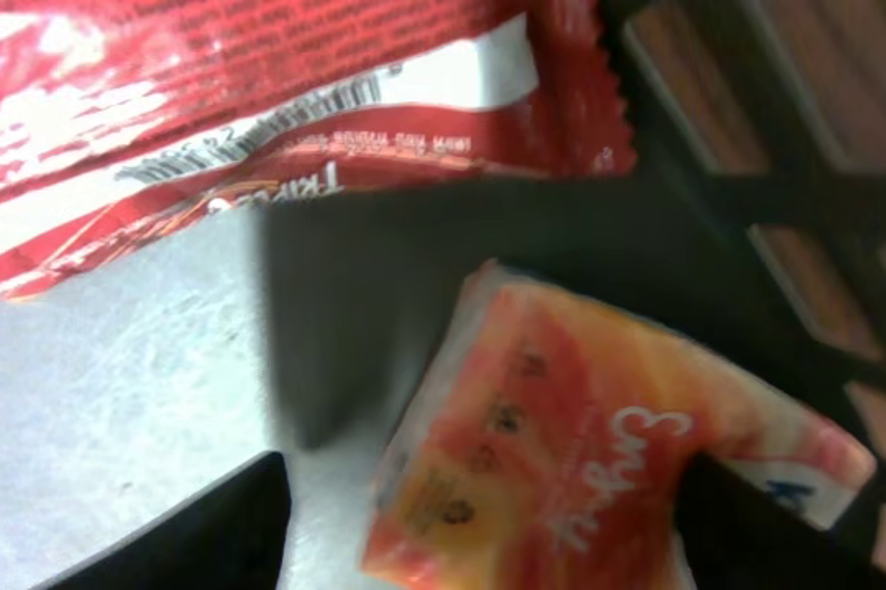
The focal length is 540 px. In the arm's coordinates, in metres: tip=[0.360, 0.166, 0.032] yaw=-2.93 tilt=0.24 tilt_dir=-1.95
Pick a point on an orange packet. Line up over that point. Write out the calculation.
Orange packet: pixel (591, 428)
Going straight down, the gripper lands at: (475, 484)
Error right in the image: about 0.018 m
Error up in the image: about 0.016 m
Image right, in the arm's axes = (cos(yaw), sin(yaw)) = (cos(-2.93), sin(-2.93)) = (-0.978, -0.210)
Image up, in the arm's axes = (-sin(yaw), cos(yaw)) = (0.210, -0.978)
Move = error right * image right + error up * image up = 0.018 * (-0.978, -0.210) + 0.016 * (0.210, -0.978) = (-0.014, -0.019) m
Goal = tip + move = (0.360, 0.166) + (-0.014, -0.019) = (0.346, 0.147) m
Distance to move = sqrt((-0.014)^2 + (-0.019)^2) = 0.024 m
Lined up to begin with (within 0.02 m)? 0.024 >= 0.02, so no
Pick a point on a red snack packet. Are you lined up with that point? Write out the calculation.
Red snack packet: pixel (248, 99)
Going straight down, the gripper lands at: (475, 484)
Error right in the image: about -0.029 m
Error up in the image: about 0.064 m
Image right, in the arm's axes = (cos(yaw), sin(yaw)) = (cos(-2.93), sin(-2.93)) = (-0.978, -0.210)
Image up, in the arm's axes = (-sin(yaw), cos(yaw)) = (0.210, -0.978)
Move = error right * image right + error up * image up = -0.029 * (-0.978, -0.210) + 0.064 * (0.210, -0.978) = (0.042, -0.057) m
Goal = tip + move = (0.360, 0.166) + (0.042, -0.057) = (0.402, 0.109) m
Distance to move = sqrt(0.042^2 + (-0.057)^2) = 0.071 m
Lined up (within 0.02 m)? 0.071 >= 0.02, so no
